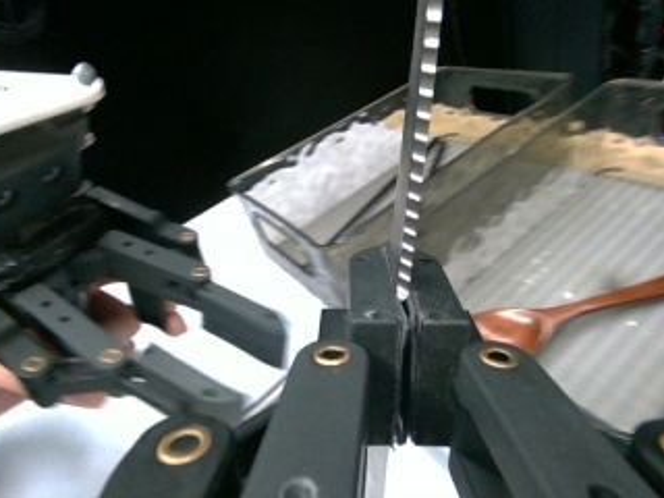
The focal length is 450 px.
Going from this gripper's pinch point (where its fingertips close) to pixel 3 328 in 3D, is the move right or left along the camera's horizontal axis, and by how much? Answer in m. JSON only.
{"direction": "left", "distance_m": 0.124}

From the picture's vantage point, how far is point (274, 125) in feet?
2.841

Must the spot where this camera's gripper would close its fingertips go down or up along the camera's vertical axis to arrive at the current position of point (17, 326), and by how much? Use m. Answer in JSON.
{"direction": "down", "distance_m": 0.021}

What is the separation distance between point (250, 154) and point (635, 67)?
4.417 ft

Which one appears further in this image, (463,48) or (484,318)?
(463,48)

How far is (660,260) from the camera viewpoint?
0.915 ft

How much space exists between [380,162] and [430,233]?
0.210 metres

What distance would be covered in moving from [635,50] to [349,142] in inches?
58.69

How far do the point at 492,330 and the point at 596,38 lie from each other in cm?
122.0

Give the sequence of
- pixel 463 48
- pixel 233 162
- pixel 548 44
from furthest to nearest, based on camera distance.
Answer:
1. pixel 463 48
2. pixel 548 44
3. pixel 233 162

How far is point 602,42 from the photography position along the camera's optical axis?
45.71 inches

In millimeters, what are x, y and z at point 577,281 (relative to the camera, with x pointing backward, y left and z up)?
(-289, -160, -21)

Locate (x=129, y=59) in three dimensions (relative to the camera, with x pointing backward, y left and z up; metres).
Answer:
(-0.659, 0.293, 0.276)

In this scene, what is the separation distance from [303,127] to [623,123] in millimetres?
659

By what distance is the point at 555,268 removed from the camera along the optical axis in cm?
30.3

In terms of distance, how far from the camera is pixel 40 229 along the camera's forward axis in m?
0.187

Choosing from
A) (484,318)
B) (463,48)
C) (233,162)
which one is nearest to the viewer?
(484,318)

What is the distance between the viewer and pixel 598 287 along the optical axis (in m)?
0.279

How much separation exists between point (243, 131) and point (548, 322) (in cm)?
68.5

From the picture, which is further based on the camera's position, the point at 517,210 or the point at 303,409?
the point at 517,210

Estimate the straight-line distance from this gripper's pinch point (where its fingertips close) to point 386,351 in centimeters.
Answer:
3.8

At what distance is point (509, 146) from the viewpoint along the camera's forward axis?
1.100ft

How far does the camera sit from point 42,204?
0.187 metres

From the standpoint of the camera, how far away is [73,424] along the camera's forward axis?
331 mm

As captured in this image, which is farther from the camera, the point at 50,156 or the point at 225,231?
the point at 225,231

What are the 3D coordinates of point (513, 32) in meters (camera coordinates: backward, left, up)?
(-1.274, -0.522, 0.623)

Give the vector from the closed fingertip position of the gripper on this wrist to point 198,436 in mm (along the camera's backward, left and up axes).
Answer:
(56, 28, -17)
